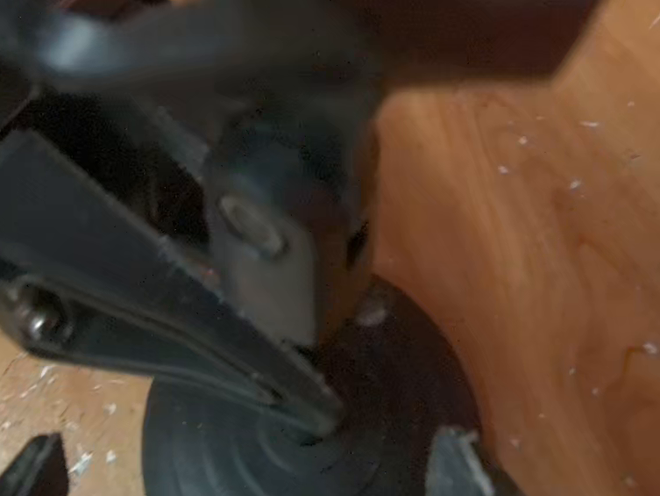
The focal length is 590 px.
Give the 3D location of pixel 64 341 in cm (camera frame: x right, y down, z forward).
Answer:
(-5.6, 1.7, 12.2)

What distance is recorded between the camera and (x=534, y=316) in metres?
0.242

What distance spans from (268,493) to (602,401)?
4.67 inches

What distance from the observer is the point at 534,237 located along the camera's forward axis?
25.6 cm

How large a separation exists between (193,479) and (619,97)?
0.788ft

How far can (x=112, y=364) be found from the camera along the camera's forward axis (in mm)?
123

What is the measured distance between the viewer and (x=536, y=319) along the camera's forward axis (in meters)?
0.241

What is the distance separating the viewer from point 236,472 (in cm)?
19.6

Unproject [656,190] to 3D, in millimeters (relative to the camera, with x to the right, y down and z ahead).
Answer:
(133, -25, 266)

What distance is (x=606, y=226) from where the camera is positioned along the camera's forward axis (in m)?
0.258

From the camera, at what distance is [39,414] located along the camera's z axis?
22.0cm

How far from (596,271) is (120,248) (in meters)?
0.203

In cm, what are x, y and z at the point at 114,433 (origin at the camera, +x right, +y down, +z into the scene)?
(-7.9, 6.0, 21.9)

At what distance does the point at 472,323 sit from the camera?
0.239 m

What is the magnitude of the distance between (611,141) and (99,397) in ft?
0.780

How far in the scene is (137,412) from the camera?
8.74 inches
